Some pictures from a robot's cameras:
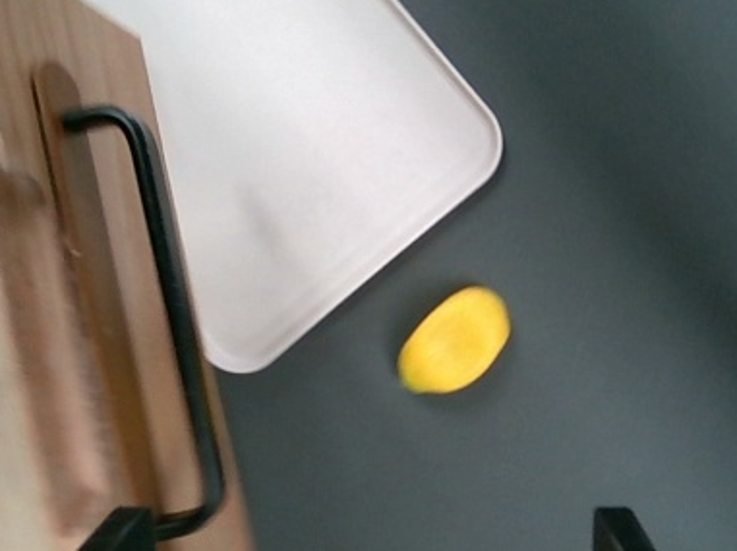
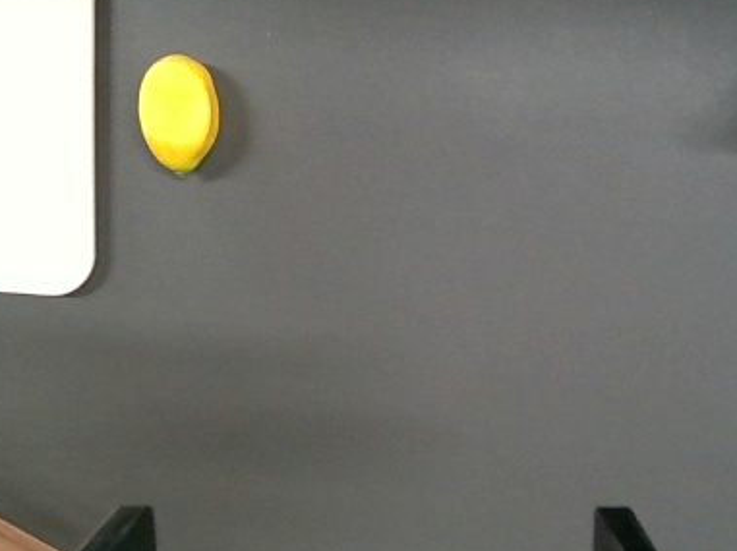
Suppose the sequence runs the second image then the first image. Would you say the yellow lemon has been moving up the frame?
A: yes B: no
B
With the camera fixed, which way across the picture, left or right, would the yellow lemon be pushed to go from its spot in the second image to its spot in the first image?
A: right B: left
A
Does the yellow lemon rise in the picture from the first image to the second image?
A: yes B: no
A
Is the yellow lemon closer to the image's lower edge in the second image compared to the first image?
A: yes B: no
B
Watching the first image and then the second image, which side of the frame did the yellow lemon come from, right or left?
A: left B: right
B
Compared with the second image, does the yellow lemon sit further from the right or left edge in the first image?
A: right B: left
B
